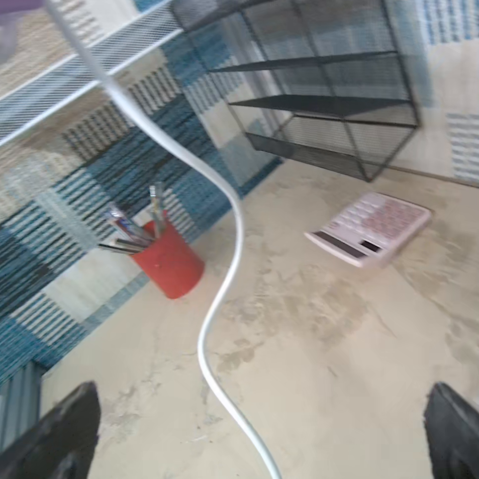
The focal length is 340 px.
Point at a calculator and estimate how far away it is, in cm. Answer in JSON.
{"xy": [377, 224], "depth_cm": 48.9}
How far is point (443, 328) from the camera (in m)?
0.362
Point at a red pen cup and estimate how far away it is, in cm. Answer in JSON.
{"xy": [168, 259], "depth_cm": 58.8}
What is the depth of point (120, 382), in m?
0.540
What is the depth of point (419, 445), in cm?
30.0
